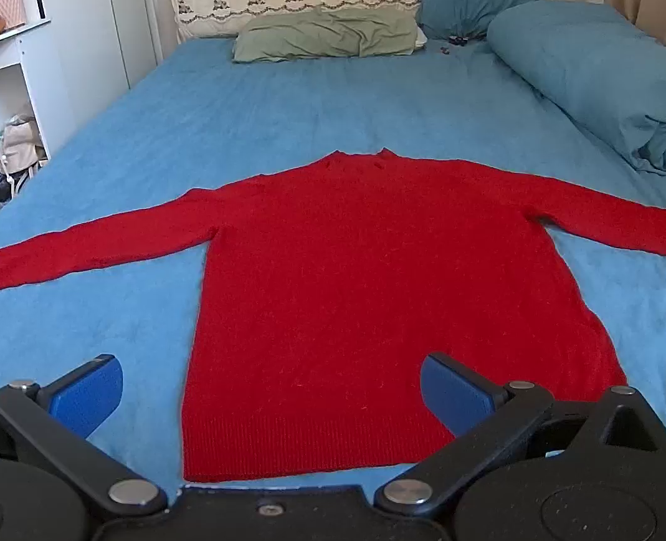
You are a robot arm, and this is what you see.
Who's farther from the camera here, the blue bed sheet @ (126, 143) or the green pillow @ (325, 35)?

the green pillow

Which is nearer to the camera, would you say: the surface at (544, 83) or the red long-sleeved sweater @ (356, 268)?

the red long-sleeved sweater @ (356, 268)

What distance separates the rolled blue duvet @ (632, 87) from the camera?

28.4 inches

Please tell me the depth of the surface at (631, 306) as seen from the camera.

19.6 inches

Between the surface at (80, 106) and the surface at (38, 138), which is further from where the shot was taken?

the surface at (80, 106)

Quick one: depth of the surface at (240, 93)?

45.2 inches

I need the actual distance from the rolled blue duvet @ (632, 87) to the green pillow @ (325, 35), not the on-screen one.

39.6 inches

